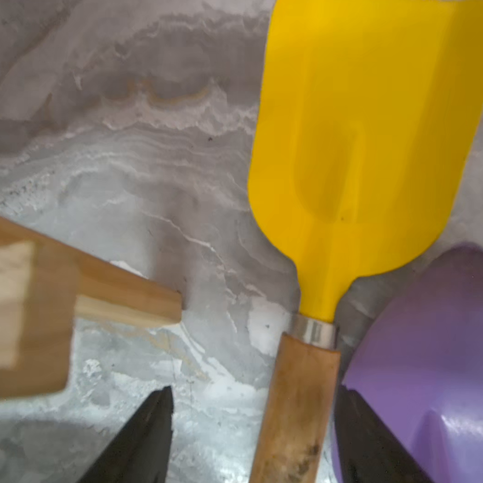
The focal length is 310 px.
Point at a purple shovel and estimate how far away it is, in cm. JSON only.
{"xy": [454, 364], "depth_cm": 10.1}
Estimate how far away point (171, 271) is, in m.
0.132
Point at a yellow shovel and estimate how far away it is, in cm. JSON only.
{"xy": [368, 140], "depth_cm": 11.0}
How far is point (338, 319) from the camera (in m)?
0.119
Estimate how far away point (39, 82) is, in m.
0.142
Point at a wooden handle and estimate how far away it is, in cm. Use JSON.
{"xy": [292, 417], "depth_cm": 10.2}
